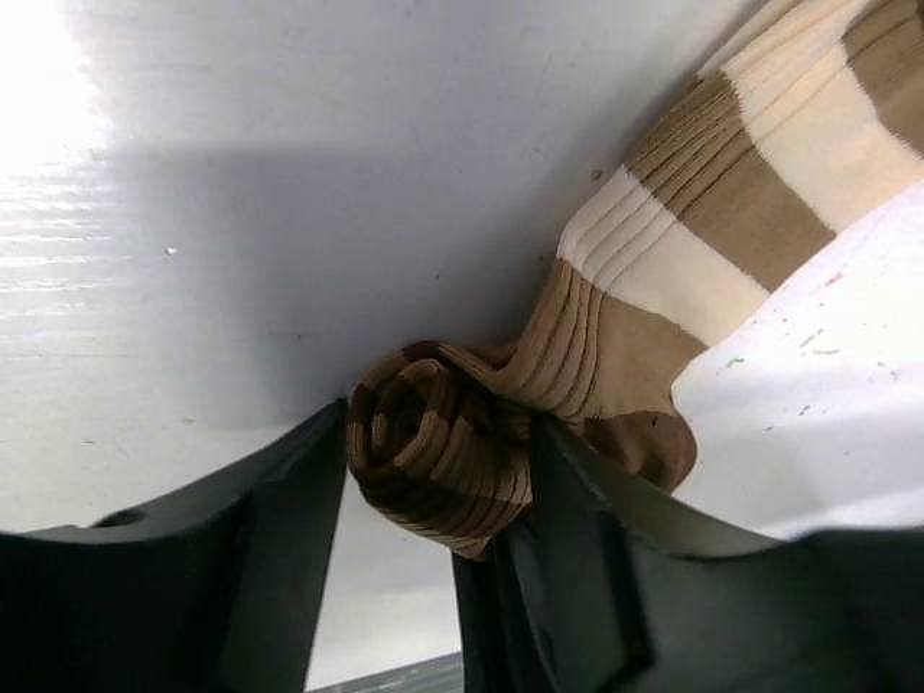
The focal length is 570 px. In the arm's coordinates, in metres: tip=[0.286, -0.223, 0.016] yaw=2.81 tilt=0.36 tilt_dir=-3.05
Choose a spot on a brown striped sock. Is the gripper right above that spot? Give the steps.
Brown striped sock: pixel (794, 136)
Spot straight below the gripper: (437, 417)
Offset right in the picture ≈ 0.079 m
Offset up in the picture ≈ 0.068 m
Picture right, in the arm's axes = (cos(yaw), sin(yaw)) = (cos(2.81), sin(2.81)) = (-0.946, 0.326)
Picture up, in the arm's axes = (-sin(yaw), cos(yaw)) = (-0.326, -0.946)
Move = offset right * picture right + offset up * picture up = 0.079 * (-0.946, 0.326) + 0.068 * (-0.326, -0.946) = (-0.097, -0.039) m
New position = tip + move = (0.286, -0.223) + (-0.097, -0.039) = (0.189, -0.262) m
Distance to move = sqrt((-0.097)^2 + (-0.039)^2) = 0.105 m
Lined up (within 0.02 m)? 0.105 >= 0.02, so no
